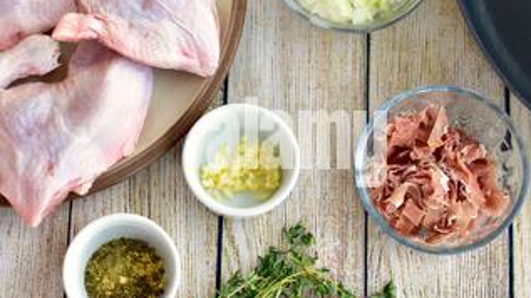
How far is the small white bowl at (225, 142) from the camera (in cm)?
76.1
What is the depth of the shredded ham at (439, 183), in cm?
75.6
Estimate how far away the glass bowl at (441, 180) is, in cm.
77.0
